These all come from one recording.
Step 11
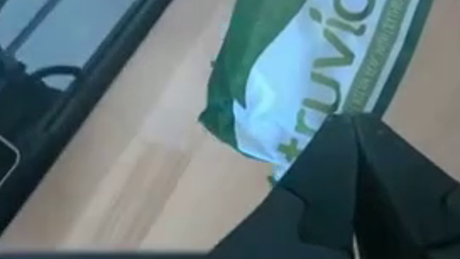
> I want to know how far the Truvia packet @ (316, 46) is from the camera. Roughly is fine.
around 4 in
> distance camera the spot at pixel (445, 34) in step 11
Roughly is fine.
around 10 in
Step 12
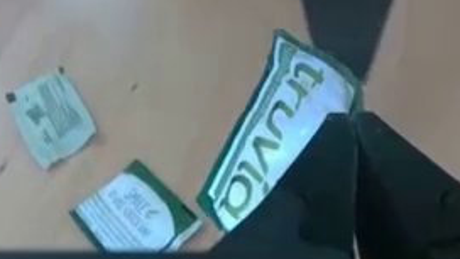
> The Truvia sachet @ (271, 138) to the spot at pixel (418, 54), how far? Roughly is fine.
around 7 in
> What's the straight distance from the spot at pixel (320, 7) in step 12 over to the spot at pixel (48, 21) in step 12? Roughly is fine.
around 11 in
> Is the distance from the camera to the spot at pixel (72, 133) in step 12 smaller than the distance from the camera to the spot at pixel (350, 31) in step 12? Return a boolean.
false
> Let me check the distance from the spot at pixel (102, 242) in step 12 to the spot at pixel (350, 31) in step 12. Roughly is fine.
around 7 in
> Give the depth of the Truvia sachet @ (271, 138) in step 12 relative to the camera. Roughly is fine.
around 5 in
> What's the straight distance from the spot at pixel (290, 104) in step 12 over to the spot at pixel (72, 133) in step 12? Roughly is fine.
around 8 in
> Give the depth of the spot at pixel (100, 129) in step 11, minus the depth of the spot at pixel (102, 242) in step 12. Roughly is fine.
3 in
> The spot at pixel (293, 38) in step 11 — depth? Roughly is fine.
around 4 in
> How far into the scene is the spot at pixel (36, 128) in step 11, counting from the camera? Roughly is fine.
around 14 in
